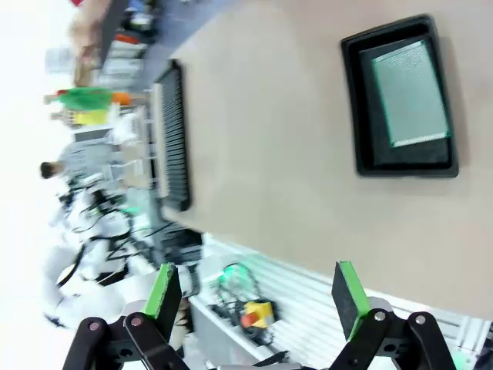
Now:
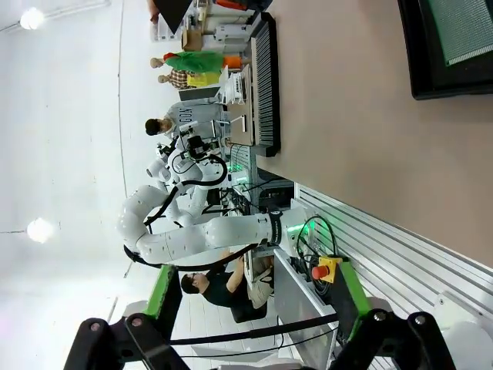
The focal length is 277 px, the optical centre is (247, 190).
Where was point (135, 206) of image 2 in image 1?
[49, 269]
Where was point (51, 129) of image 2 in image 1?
out of view
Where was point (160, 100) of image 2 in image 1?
[51, 140]
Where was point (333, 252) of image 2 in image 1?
[257, 297]
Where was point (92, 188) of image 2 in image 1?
out of view
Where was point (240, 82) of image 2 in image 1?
[135, 123]
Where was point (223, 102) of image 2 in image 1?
[116, 143]
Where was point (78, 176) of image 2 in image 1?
out of view
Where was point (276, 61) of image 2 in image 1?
[186, 111]
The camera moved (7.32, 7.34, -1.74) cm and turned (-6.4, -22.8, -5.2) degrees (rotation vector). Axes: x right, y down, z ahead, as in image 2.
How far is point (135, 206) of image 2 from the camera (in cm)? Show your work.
Same point in image 1: (49, 269)
Lens distortion: too large to triangulate
Estimated depth ≈ 100.8 cm
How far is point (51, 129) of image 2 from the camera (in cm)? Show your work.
Same point in image 1: out of view, so can't triangulate
Estimated depth ≈ 437.0 cm
